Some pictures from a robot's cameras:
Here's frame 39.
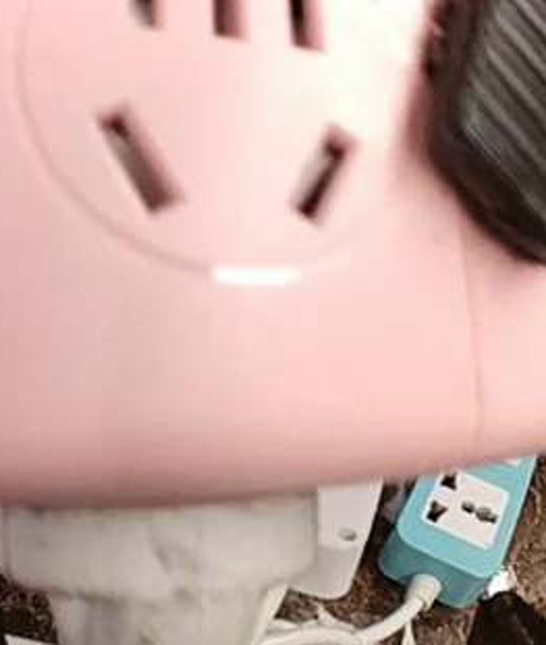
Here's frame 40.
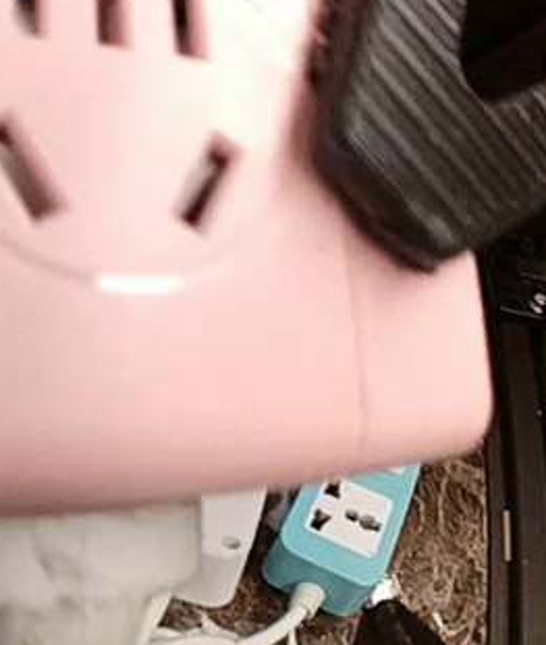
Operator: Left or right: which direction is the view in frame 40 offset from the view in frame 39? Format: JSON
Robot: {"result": "right"}
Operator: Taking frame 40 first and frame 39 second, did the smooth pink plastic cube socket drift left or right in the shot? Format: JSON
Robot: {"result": "right"}
